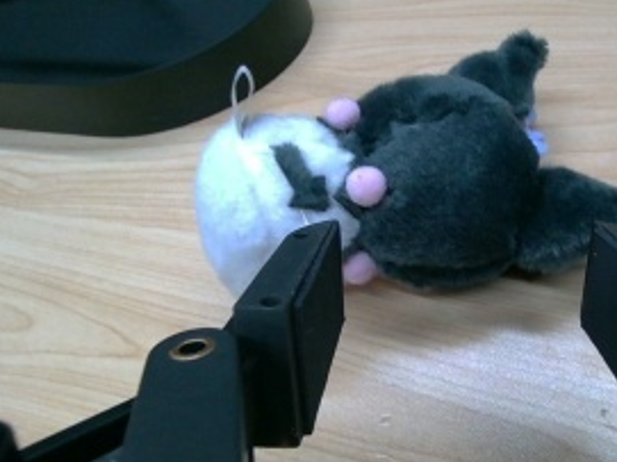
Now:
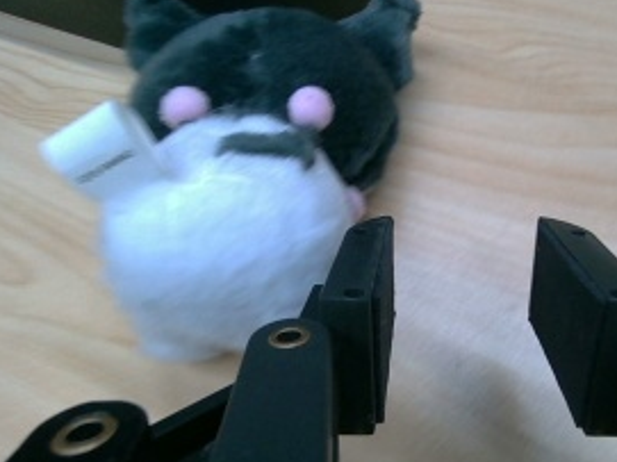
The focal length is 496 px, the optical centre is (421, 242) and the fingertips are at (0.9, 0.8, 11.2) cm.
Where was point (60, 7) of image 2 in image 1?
[37, 113]
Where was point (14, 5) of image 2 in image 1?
[0, 119]
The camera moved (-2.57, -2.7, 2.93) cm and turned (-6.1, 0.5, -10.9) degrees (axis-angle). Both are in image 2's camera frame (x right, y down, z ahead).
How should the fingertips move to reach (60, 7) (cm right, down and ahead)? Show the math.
Match in image 1: (37, 113)
Lens distortion: small
With the camera's turn undone = (37, 113) rotated by (6.1, -0.5, 10.9) degrees = (52, -22)
Parallax in y = -22 - 7 = -29 px
Pixels from centre = -22 - 242 = -264 px
Depth = (focal length × move down - pixels from centre × move ahead) / parallax = (496 × (-2.7) - (-264) × 2.93) / (-29) = (-1339.2 - (-773.52)) / (-29) = -565.68 / (-29) = 19.5 cm
Right of the camera ≈ -14.4 cm
Down from the camera ≈ -9.4 cm
From the fingertips = (right, down, depth) - fingertips = (-14.4, -9.4, 19.5) - (0.9, 0.8, 11.2) = (-15.3, -10.2, 8.3) cm
Would closing now pinch that exact spot? no
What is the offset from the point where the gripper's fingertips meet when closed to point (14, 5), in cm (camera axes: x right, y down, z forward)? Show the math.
Match in image 1: (0, 119)
Lens distortion: small
With the camera's turn undone = (0, 119) rotated by (6.1, -0.5, 10.9) degrees = (12, -23)
Parallax in y = -23 - 5 = -28 px
Pixels from centre = -23 - 242 = -265 px
Depth = (focal length × move down - pixels from centre × move ahead) / parallax = (496 × (-2.7) - (-265) × 2.93) / (-28) = (-1339.2 - (-776.45)) / (-28) = -562.75 / (-28) = 20.1 cm
Right of the camera = (x - centre x) × depth / focal length = (14 - 421) × 20.1 / 496 = -16.5 cm
Down from the camera = (y - centre y) × depth / focal length = (5 - 242) × 20.1 / 496 = -9.6 cm
From the fingertips = (right, down, depth) - fingertips = (-16.5, -9.6, 20.1) - (0.9, 0.8, 11.2) = (-17.4, -10.4, 8.9) cm
Would closing now pinch that exact spot? no
